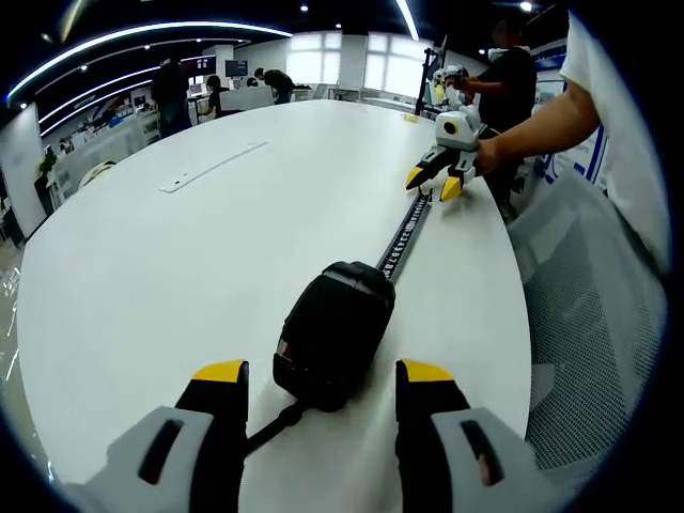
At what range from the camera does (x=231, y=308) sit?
0.584ft

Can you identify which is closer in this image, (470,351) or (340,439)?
(340,439)

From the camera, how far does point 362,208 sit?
305 millimetres

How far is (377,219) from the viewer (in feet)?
0.946

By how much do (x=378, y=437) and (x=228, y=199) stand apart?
33.5 cm

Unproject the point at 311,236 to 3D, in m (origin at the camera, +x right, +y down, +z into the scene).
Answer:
(-0.024, -0.026, 0.253)

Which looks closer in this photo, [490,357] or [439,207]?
[490,357]

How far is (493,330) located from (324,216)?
23.9 cm

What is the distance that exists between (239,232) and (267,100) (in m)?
2.291

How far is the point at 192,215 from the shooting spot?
269 mm

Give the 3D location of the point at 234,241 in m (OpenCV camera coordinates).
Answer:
(-0.111, -0.021, 0.237)

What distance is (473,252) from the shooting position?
26.1 cm

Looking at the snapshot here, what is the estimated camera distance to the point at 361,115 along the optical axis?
96.4cm

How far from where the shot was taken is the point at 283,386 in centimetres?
9.9

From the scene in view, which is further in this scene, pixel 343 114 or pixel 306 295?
pixel 343 114

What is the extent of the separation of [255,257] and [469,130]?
378 mm

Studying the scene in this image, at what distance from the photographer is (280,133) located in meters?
0.585

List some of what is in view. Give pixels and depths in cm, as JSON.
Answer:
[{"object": "black strap", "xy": [271, 424], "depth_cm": 11.4}]
